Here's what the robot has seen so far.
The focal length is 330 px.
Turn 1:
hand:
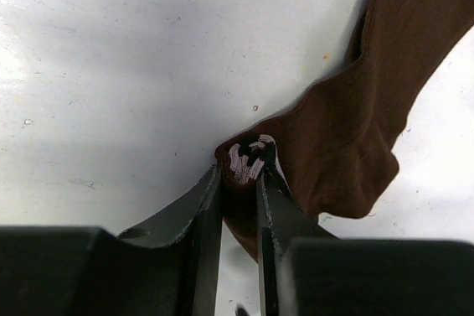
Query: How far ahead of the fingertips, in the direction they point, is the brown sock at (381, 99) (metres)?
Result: 0.053 m
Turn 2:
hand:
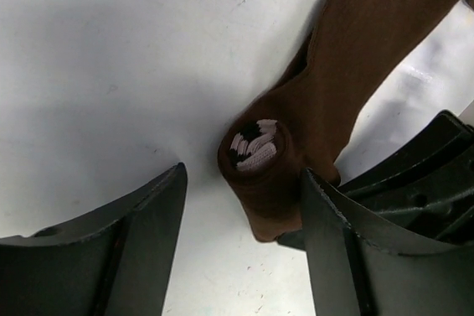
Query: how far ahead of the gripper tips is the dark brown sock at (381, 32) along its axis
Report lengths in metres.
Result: 0.085 m
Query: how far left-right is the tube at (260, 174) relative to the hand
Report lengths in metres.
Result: right by 0.009 m
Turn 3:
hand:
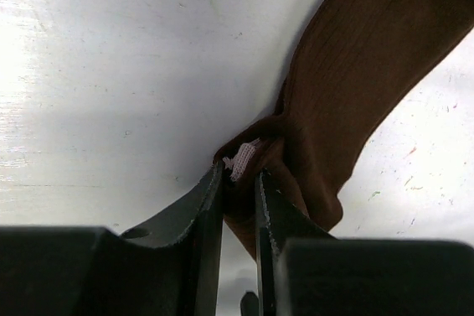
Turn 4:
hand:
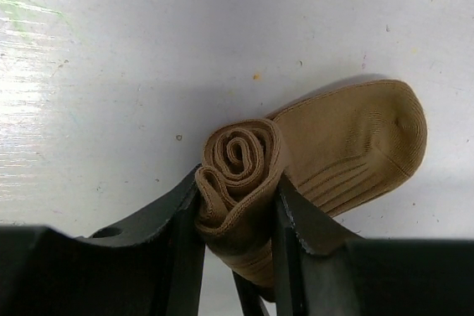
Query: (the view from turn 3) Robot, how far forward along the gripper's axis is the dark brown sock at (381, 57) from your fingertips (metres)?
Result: 0.055 m
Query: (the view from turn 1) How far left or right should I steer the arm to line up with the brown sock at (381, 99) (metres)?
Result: right by 0.077 m
